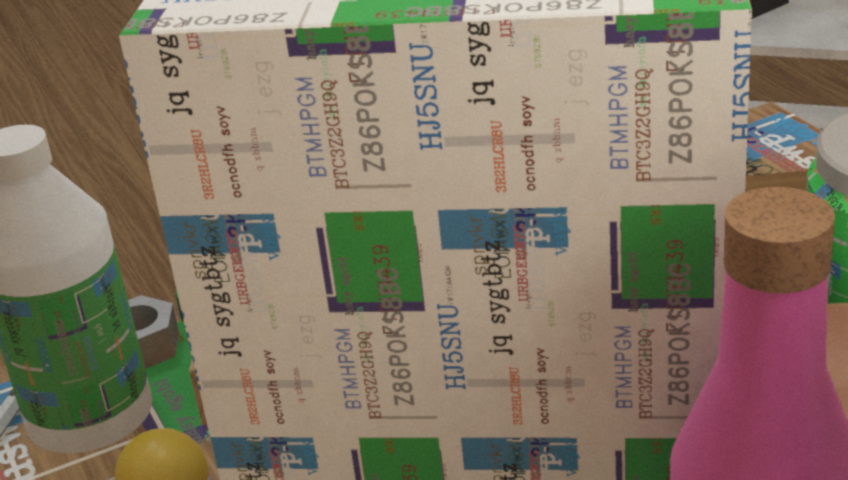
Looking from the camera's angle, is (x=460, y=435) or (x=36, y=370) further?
(x=36, y=370)

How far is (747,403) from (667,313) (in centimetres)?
5.0

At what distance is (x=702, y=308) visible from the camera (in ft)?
1.470

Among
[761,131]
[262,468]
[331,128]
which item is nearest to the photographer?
[331,128]

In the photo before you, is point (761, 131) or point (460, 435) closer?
point (460, 435)

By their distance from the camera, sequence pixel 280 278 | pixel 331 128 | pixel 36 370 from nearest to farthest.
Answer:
pixel 331 128
pixel 280 278
pixel 36 370

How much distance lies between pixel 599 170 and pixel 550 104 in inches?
1.06

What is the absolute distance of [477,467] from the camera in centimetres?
49.6

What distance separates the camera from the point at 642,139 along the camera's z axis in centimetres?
41.7

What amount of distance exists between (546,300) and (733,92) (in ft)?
0.307

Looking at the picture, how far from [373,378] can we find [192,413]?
0.843 feet

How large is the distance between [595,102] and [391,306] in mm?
101

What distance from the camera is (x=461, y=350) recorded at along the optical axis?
1.536ft

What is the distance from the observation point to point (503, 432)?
1.593ft

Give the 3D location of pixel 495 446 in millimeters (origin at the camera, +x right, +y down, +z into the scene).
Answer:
(25, 73, 489)

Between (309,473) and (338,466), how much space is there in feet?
0.039

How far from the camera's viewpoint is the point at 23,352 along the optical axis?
0.662 meters

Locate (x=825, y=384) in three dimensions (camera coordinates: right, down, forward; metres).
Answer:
(0.120, 0.043, 0.413)

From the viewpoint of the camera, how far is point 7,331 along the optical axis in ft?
2.164

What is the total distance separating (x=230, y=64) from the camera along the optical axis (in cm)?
41.9

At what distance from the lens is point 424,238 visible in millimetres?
445

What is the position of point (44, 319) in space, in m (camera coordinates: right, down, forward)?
(-0.178, 0.037, 0.650)

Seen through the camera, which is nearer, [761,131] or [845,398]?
[845,398]
